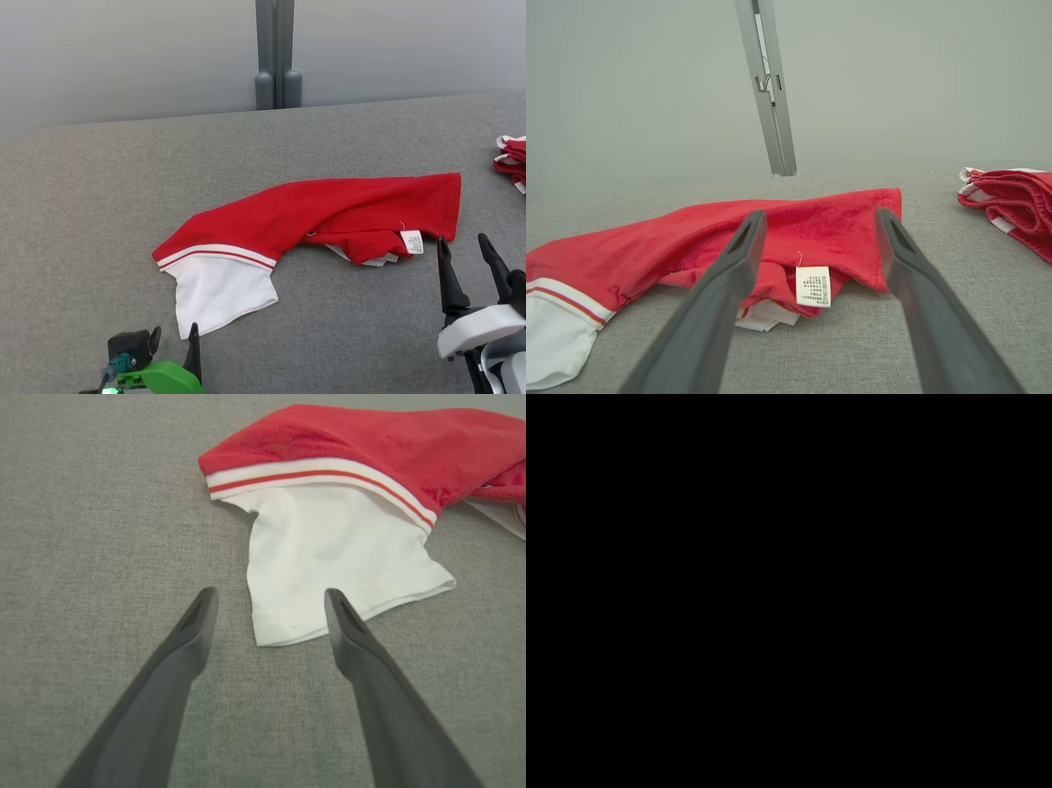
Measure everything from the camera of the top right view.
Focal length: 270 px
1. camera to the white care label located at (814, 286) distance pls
Approximately 19.9 cm.
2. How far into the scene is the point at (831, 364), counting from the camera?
Approximately 18.6 cm.
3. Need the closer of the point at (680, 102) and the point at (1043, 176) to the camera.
The point at (1043, 176).
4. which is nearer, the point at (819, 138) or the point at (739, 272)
The point at (739, 272).
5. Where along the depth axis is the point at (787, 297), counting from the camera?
Approximately 18.9 cm.
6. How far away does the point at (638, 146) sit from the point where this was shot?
Approximately 81.6 cm.
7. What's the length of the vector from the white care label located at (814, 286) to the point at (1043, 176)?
Approximately 22.6 cm.
